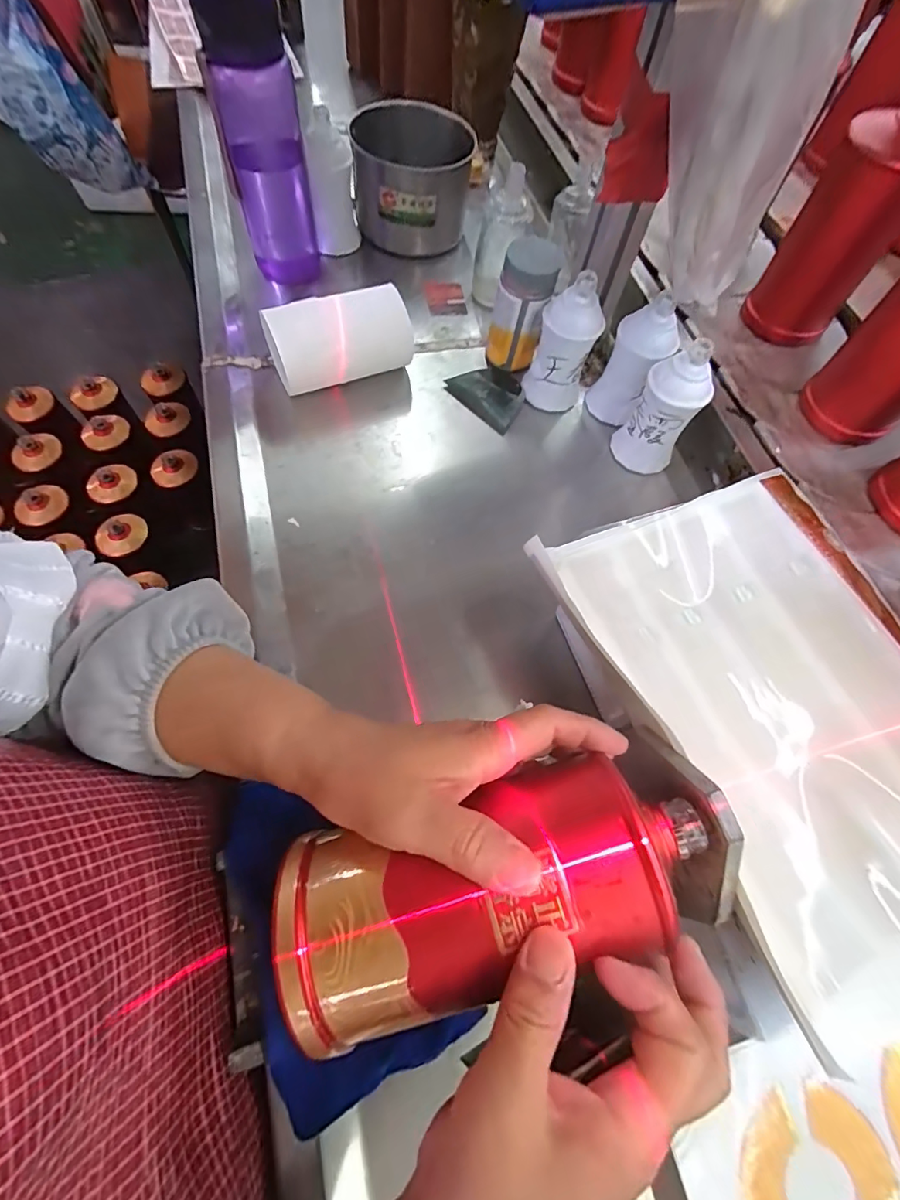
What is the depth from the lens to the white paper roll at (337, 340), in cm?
47.4
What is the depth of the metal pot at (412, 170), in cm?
57.2
